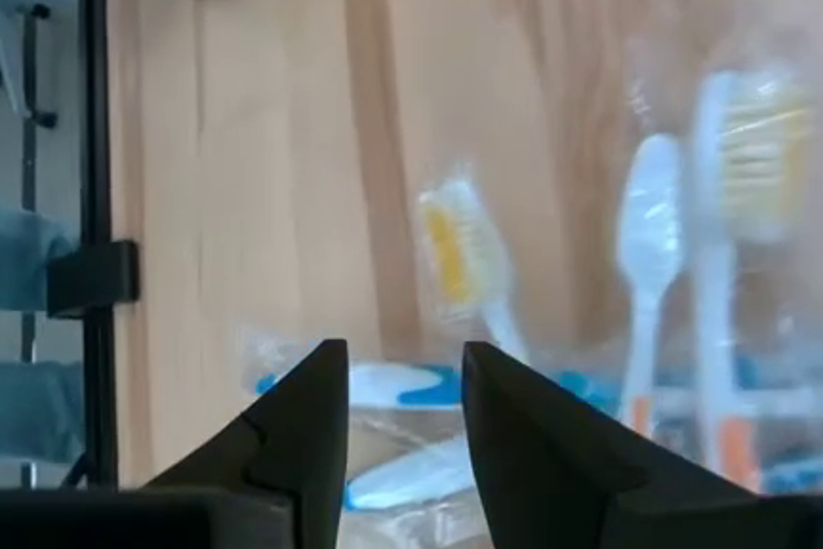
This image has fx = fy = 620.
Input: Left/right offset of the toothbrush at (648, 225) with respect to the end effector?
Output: Right: 1.9 in
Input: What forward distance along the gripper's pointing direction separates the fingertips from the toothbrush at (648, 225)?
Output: 0.8 in
